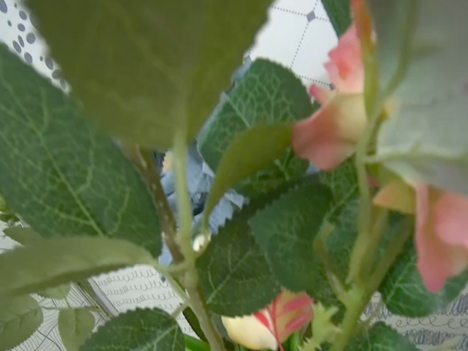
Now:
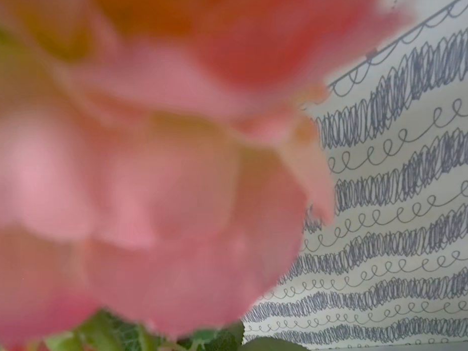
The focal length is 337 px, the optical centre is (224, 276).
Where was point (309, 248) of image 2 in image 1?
hidden
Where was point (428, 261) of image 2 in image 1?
hidden
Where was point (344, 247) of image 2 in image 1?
hidden
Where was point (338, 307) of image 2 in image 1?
hidden
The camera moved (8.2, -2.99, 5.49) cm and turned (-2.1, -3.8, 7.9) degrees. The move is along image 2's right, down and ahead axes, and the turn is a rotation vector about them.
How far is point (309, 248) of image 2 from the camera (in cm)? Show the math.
Match in image 1: hidden, so can't triangulate
Depth ≈ 34.9 cm
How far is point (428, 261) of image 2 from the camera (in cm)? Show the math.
Match in image 1: hidden, so can't triangulate
Depth ≈ 30.1 cm
